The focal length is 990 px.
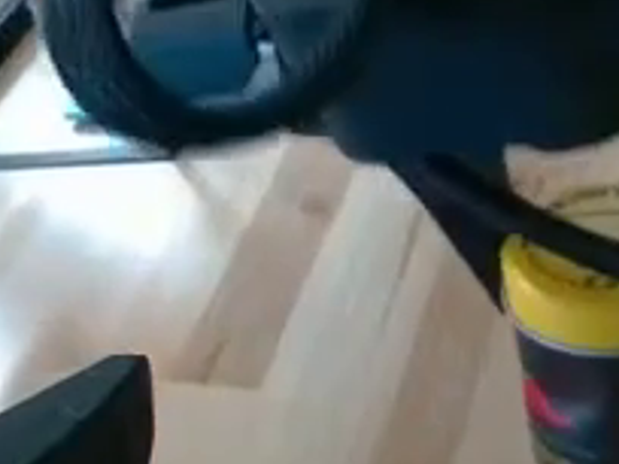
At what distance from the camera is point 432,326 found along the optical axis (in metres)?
0.371

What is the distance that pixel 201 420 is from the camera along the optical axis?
0.384m

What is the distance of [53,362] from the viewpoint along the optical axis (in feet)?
1.456

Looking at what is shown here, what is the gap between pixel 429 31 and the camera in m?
0.129

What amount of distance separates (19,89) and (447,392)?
420mm

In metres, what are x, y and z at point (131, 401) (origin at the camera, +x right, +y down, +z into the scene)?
(-0.018, 0.017, 0.102)

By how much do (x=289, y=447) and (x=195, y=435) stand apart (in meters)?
0.043

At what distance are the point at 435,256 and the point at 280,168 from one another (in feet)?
0.373

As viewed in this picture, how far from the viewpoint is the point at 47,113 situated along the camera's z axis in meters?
0.616

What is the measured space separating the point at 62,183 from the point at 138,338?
0.505 feet

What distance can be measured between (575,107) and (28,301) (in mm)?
395

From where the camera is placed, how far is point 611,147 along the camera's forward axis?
1.309 feet

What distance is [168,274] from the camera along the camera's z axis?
0.457 metres

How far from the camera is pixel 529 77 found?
0.425ft

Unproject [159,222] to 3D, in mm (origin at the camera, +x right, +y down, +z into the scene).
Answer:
(-74, -4, 487)

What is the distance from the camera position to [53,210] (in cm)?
53.4

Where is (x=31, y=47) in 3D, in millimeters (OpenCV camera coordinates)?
(-194, -130, 694)
